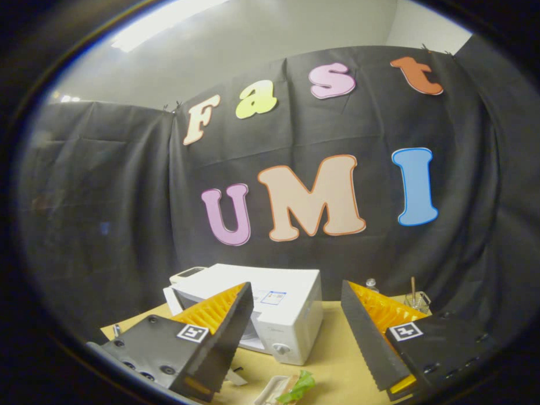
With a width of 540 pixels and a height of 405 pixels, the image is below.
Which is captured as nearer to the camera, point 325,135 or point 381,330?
point 381,330

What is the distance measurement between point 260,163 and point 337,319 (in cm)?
72.0

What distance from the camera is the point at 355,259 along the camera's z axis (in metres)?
0.58

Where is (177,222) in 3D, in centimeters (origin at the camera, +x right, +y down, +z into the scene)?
(-54.5, 12.6, 99.3)

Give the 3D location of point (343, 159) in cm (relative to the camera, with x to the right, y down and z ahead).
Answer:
(24.4, -16.9, 58.1)

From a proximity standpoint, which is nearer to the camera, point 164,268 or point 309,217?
point 309,217

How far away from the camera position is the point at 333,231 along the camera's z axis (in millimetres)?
607

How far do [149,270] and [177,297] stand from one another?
2.060ft

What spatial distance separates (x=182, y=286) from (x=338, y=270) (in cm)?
54.0

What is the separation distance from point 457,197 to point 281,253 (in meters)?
0.72

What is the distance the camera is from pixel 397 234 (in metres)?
0.52

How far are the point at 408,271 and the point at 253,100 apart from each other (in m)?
1.04

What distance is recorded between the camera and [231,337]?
84 mm

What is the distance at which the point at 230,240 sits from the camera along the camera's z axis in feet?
2.65

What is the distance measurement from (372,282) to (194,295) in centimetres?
52.4

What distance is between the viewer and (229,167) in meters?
0.79

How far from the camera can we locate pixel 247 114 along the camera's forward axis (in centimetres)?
75.5

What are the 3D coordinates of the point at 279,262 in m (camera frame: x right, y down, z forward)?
(0.033, 0.269, 0.710)

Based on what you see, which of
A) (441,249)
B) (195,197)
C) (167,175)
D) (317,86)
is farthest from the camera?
(167,175)

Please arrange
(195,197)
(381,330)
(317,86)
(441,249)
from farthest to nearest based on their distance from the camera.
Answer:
(195,197), (317,86), (441,249), (381,330)

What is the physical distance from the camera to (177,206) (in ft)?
3.23

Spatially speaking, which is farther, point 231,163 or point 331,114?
point 231,163

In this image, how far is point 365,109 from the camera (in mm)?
541
